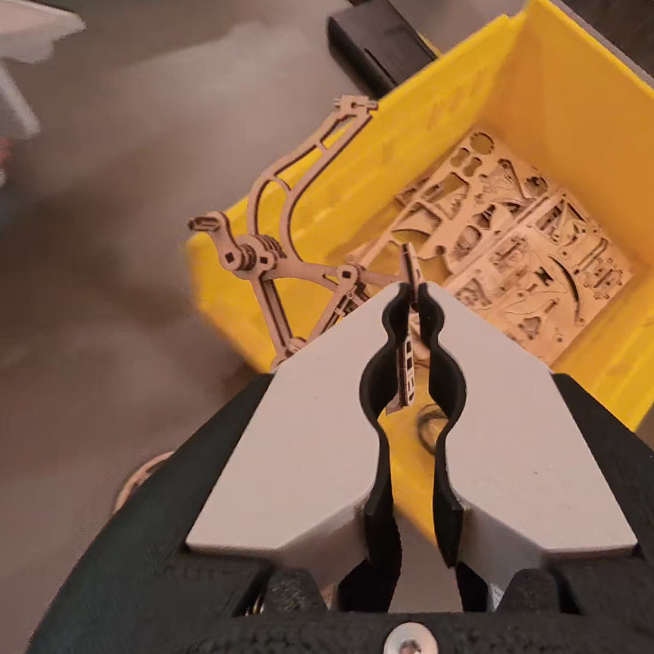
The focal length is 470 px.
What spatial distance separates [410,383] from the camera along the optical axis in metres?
0.153

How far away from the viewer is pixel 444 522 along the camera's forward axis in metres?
0.071

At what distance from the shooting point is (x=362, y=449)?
80 millimetres

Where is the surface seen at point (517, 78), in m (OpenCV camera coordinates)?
(0.143, -0.184, 0.326)

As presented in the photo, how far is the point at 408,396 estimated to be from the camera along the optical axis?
0.506ft

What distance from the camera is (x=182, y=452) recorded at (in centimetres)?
8.6

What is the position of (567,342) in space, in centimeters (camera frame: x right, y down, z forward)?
(17.4, 1.2, 30.6)

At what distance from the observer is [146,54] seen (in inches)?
15.28

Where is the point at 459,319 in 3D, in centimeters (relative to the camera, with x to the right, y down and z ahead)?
(3.3, -0.2, 11.0)

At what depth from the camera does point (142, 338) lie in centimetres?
32.1

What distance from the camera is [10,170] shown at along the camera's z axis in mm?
354

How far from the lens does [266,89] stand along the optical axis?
0.383 metres
